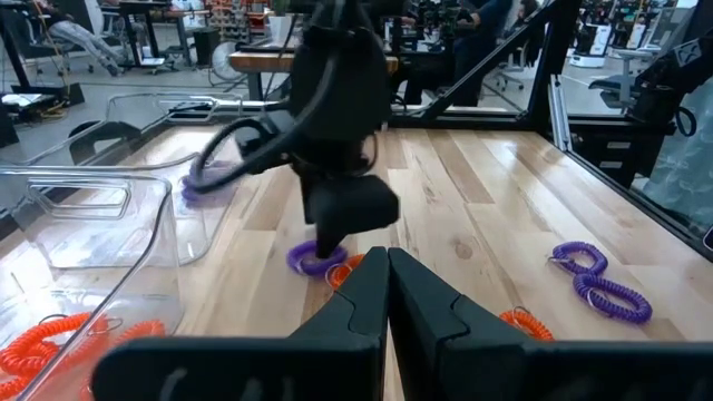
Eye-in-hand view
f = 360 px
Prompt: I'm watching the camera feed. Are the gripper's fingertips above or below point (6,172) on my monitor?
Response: Below.

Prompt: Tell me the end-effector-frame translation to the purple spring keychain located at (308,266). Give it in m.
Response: 0.058 meters to the left, then 0.112 meters down, then 0.197 meters forward.

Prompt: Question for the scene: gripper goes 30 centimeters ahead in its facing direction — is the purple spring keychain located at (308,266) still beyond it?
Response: No.

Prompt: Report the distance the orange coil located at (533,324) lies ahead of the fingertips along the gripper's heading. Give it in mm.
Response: ~126 millimeters.

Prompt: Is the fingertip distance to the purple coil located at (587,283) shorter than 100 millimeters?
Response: No.

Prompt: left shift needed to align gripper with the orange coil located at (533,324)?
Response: No.

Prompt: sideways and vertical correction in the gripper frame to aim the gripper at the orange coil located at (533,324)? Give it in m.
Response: 0.120 meters to the right, then 0.121 meters down.

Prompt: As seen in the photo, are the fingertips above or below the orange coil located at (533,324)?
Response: Above.

